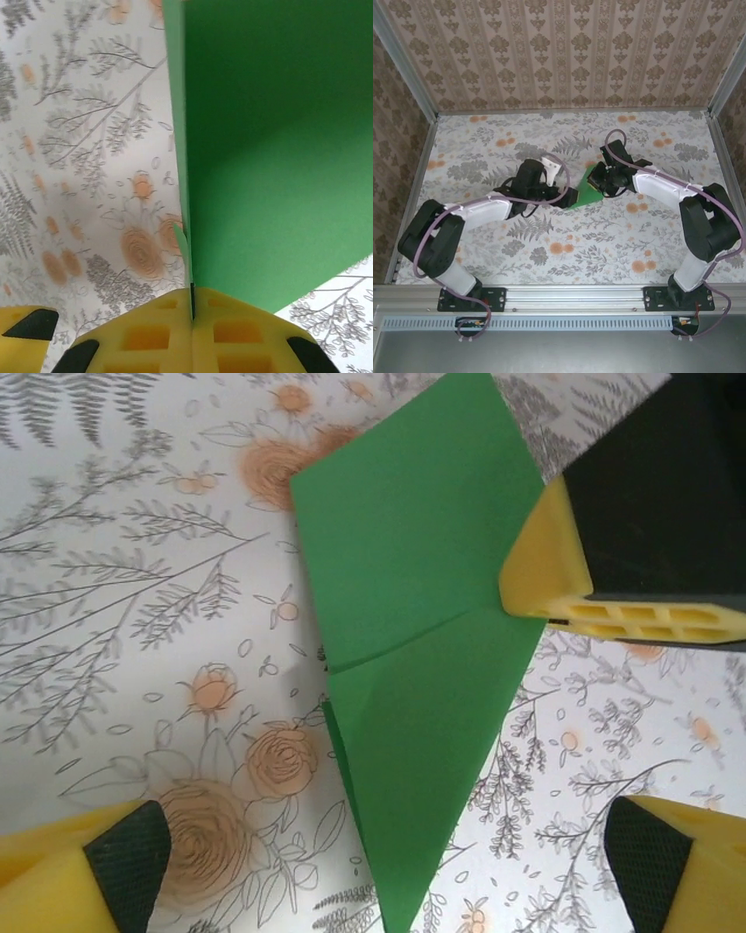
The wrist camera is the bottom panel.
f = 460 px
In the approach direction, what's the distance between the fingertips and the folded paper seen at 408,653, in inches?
3.1in.
